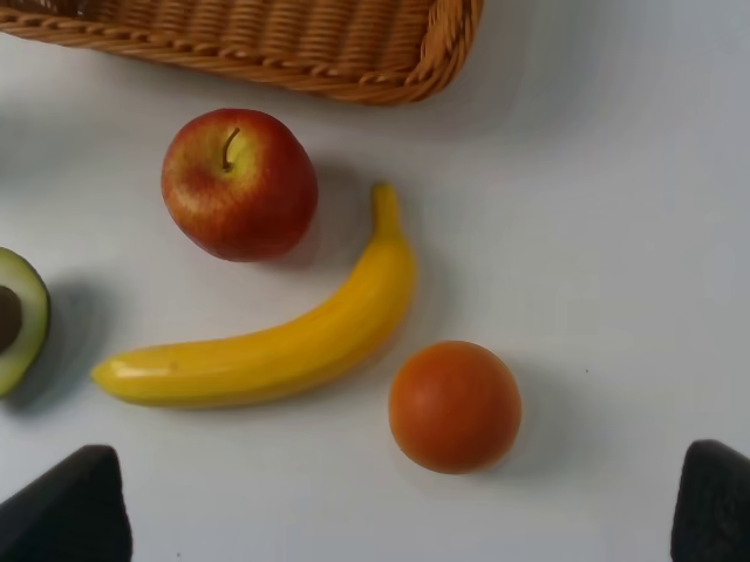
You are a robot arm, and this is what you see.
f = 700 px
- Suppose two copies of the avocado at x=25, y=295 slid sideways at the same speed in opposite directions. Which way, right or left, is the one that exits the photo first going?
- Left.
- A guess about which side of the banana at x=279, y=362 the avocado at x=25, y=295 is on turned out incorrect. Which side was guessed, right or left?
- Right.
